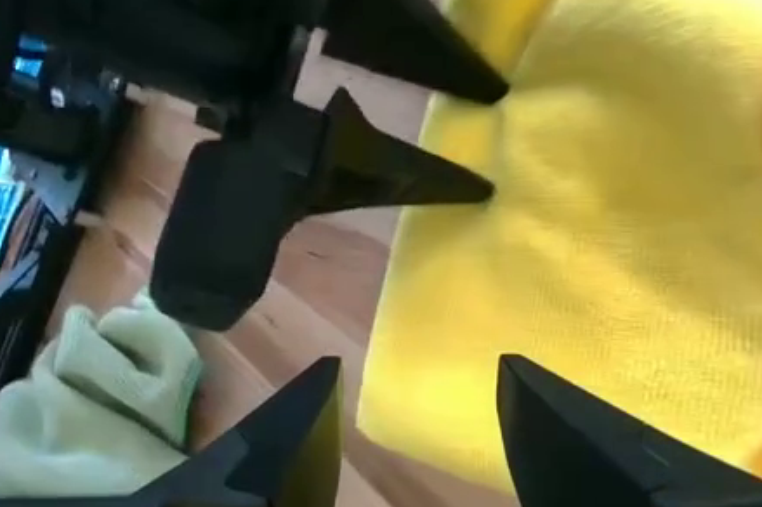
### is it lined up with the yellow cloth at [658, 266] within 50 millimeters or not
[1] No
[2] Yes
1

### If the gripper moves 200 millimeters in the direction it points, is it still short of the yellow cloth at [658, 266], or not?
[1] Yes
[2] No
2

